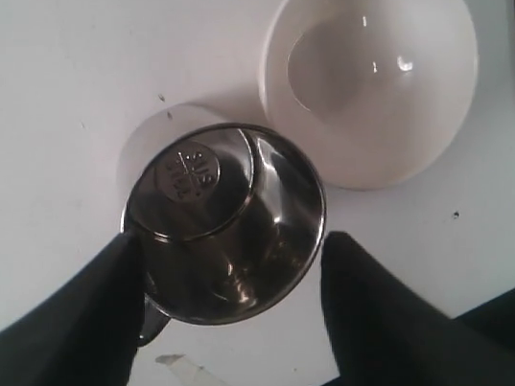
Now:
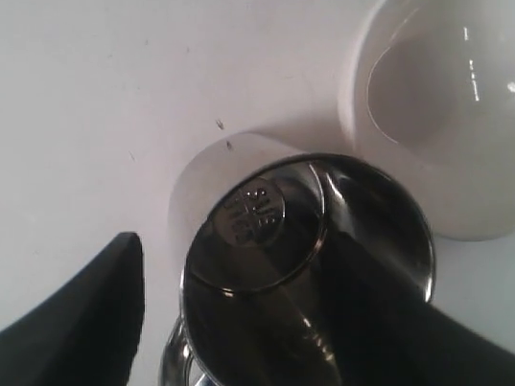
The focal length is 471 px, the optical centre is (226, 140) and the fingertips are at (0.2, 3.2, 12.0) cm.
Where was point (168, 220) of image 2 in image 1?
[117, 180]
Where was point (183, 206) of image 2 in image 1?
[127, 168]
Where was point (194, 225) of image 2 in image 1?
[133, 181]
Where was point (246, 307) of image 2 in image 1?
[182, 252]
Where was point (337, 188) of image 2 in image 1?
[261, 151]
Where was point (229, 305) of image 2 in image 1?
[166, 249]
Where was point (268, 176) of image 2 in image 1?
[201, 141]
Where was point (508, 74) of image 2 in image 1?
[398, 55]
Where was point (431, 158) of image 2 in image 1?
[337, 125]
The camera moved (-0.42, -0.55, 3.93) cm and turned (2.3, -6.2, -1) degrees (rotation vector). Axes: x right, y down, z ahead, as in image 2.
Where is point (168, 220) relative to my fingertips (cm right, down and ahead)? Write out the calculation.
Same point in image 1: (117, 180)
Lens distortion: small
Without the rotation = (117, 180) rotated by (-2.3, 6.2, 1) degrees = (168, 197)
Disparity in y = 197 - 220 = -23 px
Pixels from centre = 197 - 140 = 57 px
Depth = (focal length * move down - pixels from centre * move ahead) / disparity = (471 * (-0.55) - 57 * 3.93) / (-23) = (-259.05 - 224.01) / (-23) = -483.06 / (-23) = 21.0 cm
Right of the camera = (x - centre x) * depth / focal length = (168 - 226) * 21.0 / 471 = -2.6 cm
Down from the camera = (y - centre y) * depth / focal length = (220 - 140) * 21.0 / 471 = 3.6 cm
From the fingertips = (right, down, depth) - fingertips = (-2.6, 3.6, 21.0) - (0.2, 3.2, 12.0) = (-2.8, 0.4, 9.0) cm
Between the fingers? no
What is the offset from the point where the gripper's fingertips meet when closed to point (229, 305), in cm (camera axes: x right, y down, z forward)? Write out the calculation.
Same point in image 1: (166, 249)
Lens distortion: small
Without the rotation = (166, 249) rotated by (-2.3, 6.2, 1) degrees = (215, 268)
Disparity in y = 268 - 305 = -37 px
Pixels from centre = 268 - 140 = 128 px
Depth = (focal length * move down - pixels from centre * move ahead) / disparity = (471 * (-0.55) - 128 * 3.93) / (-37) = (-259.05 - 503.04) / (-37) = -762.09 / (-37) = 20.6 cm
Right of the camera = (x - centre x) * depth / focal length = (229 - 226) * 20.6 / 471 = 0.1 cm
Down from the camera = (y - centre y) * depth / focal length = (305 - 140) * 20.6 / 471 = 7.2 cm
From the fingertips = (right, down, depth) - fingertips = (0.1, 7.2, 20.6) - (0.2, 3.2, 12.0) = (-0.1, 4.0, 8.6) cm
Between the fingers? no
